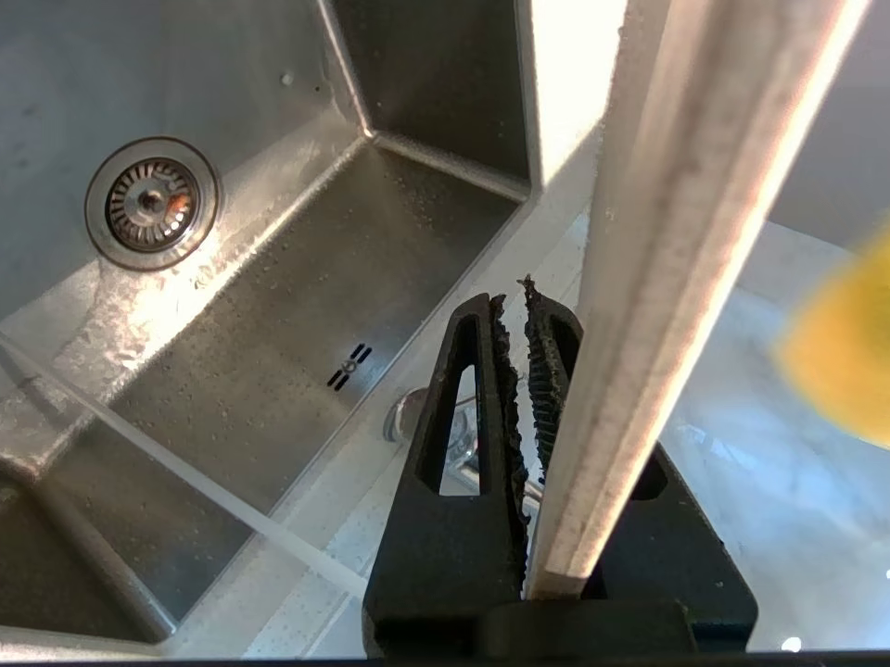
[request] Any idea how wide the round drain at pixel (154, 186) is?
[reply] About 0.109 m.
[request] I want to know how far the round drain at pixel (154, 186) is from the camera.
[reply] Around 0.493 m.
